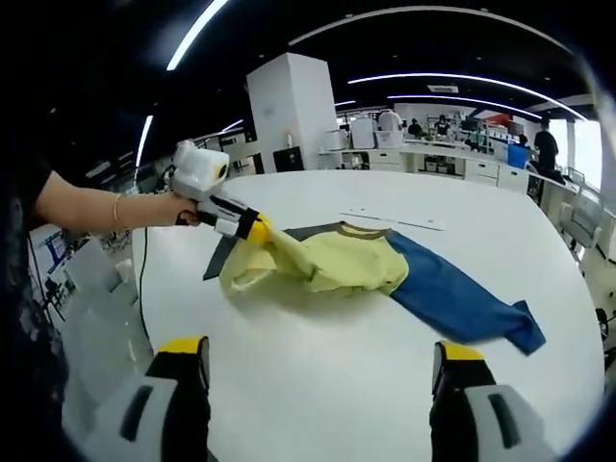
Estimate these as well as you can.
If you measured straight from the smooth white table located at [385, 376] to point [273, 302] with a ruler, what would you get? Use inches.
7.9

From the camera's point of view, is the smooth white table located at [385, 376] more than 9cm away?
yes

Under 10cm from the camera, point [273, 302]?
no

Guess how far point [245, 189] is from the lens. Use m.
1.177

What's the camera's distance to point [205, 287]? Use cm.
36.8

